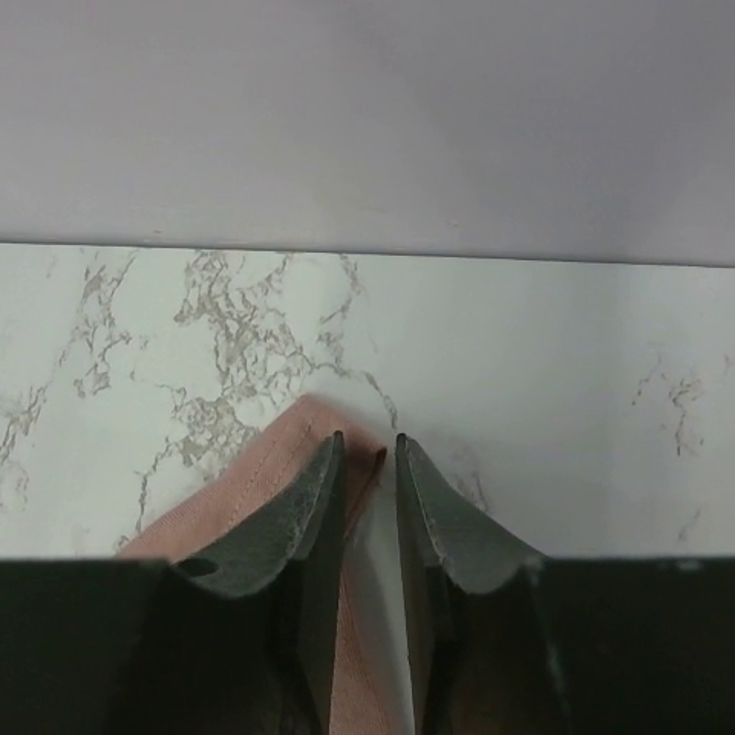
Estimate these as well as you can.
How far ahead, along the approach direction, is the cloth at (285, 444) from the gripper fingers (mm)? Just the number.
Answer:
7
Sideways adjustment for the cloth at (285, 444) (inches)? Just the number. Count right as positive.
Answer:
-0.9
